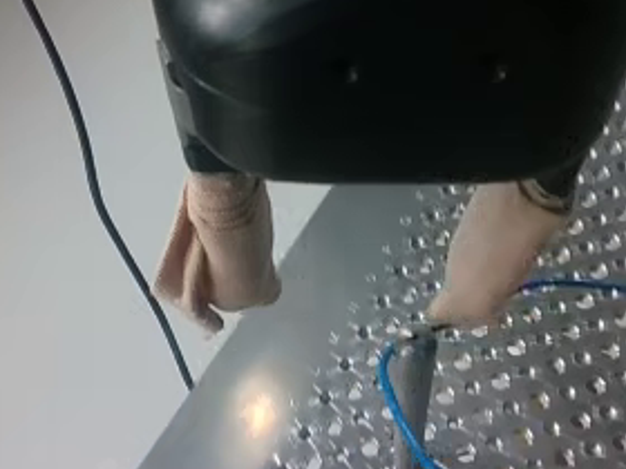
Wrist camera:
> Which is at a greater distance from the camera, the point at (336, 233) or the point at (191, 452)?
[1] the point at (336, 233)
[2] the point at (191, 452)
1
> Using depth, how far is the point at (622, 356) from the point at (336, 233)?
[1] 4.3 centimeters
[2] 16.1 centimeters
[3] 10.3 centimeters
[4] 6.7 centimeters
2
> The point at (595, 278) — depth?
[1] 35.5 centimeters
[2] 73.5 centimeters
1
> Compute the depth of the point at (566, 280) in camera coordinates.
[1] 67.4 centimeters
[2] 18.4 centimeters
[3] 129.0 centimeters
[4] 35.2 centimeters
4
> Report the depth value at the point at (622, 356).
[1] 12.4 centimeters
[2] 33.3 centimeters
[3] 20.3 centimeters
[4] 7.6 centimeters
2
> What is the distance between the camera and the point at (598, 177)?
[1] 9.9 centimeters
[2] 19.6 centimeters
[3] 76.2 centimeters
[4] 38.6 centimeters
4
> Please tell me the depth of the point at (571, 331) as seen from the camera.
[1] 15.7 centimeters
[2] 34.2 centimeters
2
